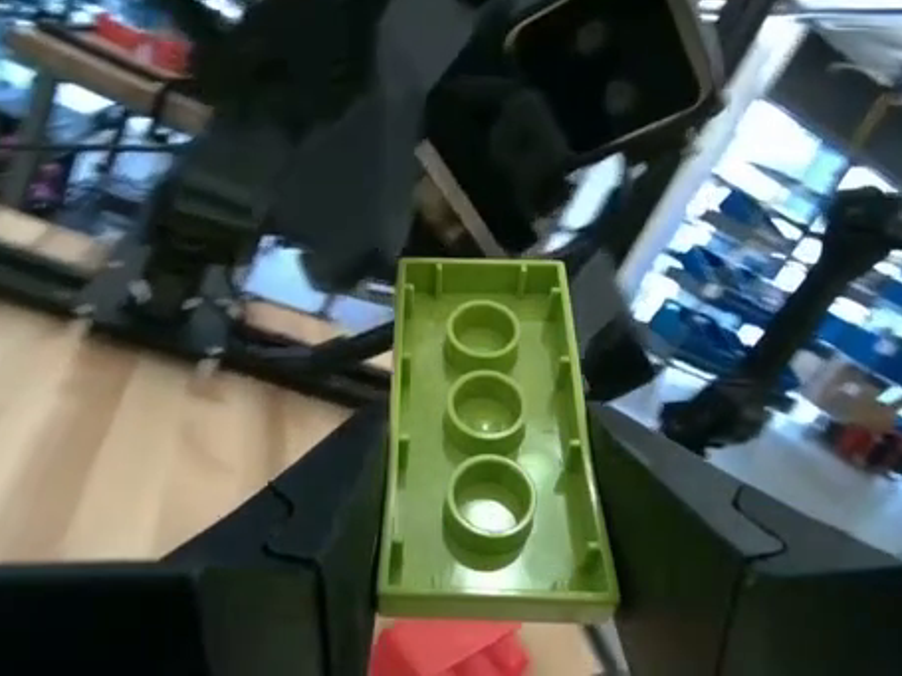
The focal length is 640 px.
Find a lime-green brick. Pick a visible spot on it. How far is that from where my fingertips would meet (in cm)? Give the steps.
Where the fingertips would meet: pixel (490, 437), depth ≈ 11.0 cm
Lime-green brick: pixel (490, 439), depth ≈ 9.9 cm
Ahead = object depth - fingertip depth = 9.9 - 11.0 = -1.1 cm
Right of the fingertips ≈ -0.1 cm
Down from the fingertips ≈ -0.2 cm
Total distance = sqrt(ahead^2 + right^2 + down^2) = sqrt((-1.1)^2 + (-0.1)^2 + (-0.2)^2) = 1.1 cm
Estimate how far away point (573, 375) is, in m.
0.106
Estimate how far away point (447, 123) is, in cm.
16.6
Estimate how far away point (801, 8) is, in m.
3.425
